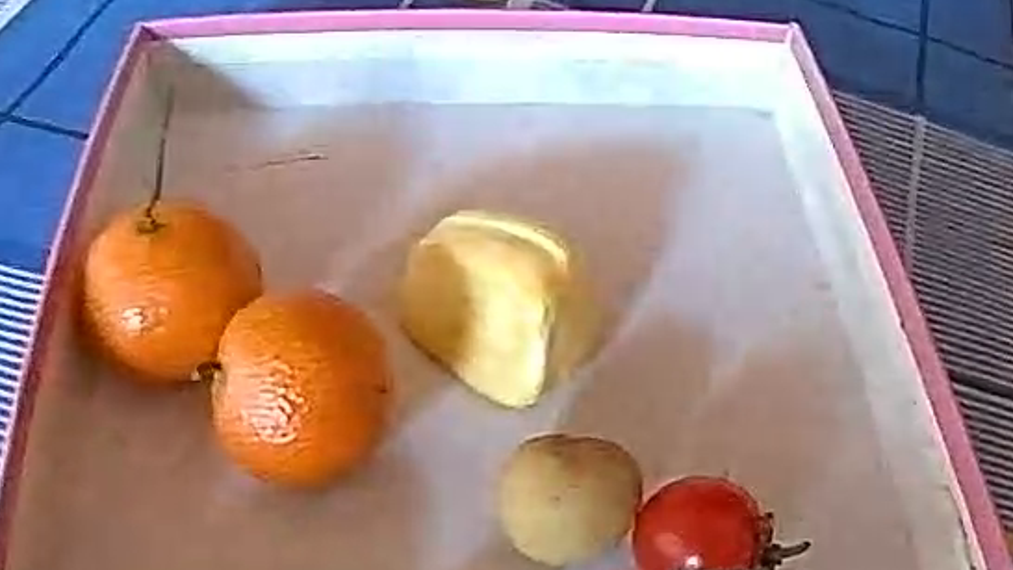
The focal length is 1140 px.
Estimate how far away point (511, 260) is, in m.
0.24
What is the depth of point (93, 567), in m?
0.21
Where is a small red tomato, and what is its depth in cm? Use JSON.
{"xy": [694, 531], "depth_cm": 21.2}
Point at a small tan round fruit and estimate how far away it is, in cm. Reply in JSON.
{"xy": [570, 489], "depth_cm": 21.4}
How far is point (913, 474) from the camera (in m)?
0.24
